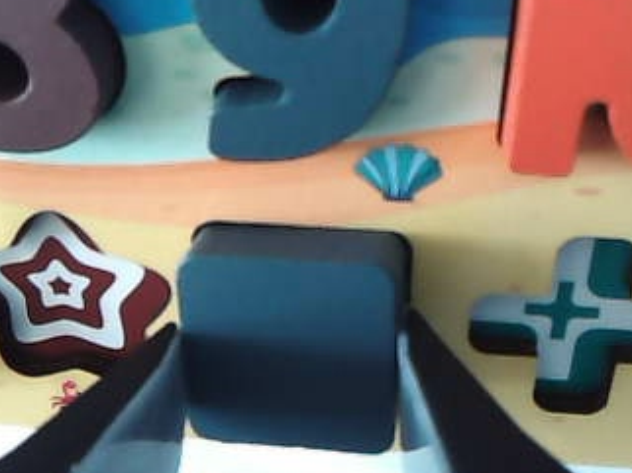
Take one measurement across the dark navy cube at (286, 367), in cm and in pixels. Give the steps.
True size ≈ 3.1 cm
Endpoints: (280, 447), (298, 226)
Size in pixels = sqrt((298 - 280)^2 + (447 - 226)^2) = 222 px
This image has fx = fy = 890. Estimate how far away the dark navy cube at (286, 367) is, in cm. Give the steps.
Distance = focal length * true size / size in pixels = 890 * 3.1 / 222 = 12.4 cm
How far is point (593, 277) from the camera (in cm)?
14.1
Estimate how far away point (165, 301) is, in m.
0.15
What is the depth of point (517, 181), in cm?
12.9
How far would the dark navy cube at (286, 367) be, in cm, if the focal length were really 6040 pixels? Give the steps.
Distance = focal length * true size / size in pixels = 6040 * 3.1 / 222 = 84.3 cm
